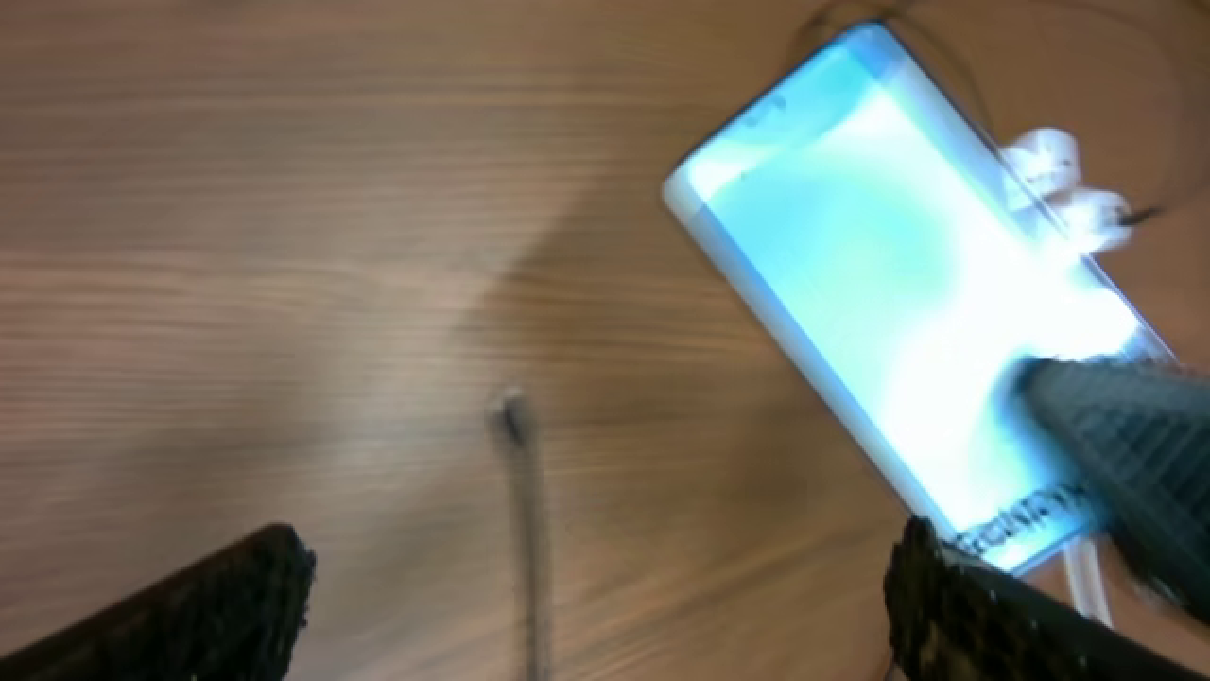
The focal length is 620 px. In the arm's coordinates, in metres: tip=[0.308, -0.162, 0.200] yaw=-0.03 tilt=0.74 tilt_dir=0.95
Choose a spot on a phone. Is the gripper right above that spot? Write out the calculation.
Phone: at (914, 280)
Going straight down, the gripper lands at: (395, 470)
Offset right in the image ≈ 0.114 m
Offset up in the image ≈ 0.064 m
Image right, in the arm's axes = (cos(yaw), sin(yaw)) = (cos(-0.03), sin(-0.03)) = (1.000, -0.030)
Image up, in the arm's axes = (-sin(yaw), cos(yaw)) = (0.030, 1.000)
Move = offset right * image right + offset up * image up = 0.114 * (1.000, -0.030) + 0.064 * (0.030, 1.000) = (0.116, 0.061) m
New position = tip + move = (0.308, -0.162) + (0.116, 0.061) = (0.424, -0.101) m
Distance to move = sqrt(0.116^2 + 0.061^2) = 0.131 m
Lined up (within 0.02 m)? 0.131 >= 0.02, so no
